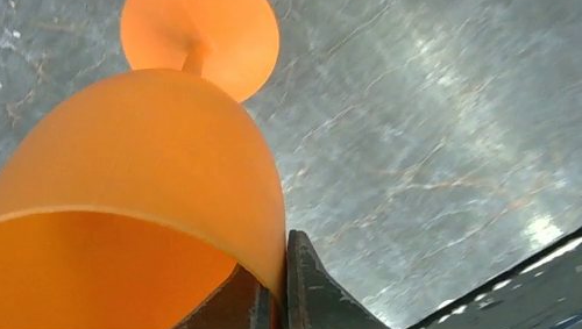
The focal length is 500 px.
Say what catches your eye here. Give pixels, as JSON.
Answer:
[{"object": "orange wine glass", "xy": [140, 164]}]

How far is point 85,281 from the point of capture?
15.8 centimetres

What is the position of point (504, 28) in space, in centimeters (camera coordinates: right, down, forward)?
(11.8, -7.5, 27.9)

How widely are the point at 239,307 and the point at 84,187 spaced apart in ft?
0.133

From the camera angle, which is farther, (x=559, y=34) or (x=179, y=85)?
(x=559, y=34)

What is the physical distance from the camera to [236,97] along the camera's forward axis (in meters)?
0.251

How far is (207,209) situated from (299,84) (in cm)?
19.0

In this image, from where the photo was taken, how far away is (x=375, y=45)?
280 mm

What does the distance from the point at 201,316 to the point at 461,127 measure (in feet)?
0.819

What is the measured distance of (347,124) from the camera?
0.972ft

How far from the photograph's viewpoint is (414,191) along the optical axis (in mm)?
313

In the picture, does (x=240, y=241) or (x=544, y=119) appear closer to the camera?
(x=240, y=241)

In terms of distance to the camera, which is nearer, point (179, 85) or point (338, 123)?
point (179, 85)

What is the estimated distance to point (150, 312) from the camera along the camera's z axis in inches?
6.36

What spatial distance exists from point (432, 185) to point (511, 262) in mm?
83

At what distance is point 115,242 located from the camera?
171mm

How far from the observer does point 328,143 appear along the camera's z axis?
0.984 feet

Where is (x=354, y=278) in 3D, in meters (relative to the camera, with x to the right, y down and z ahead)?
(0.042, 0.077, 0.336)
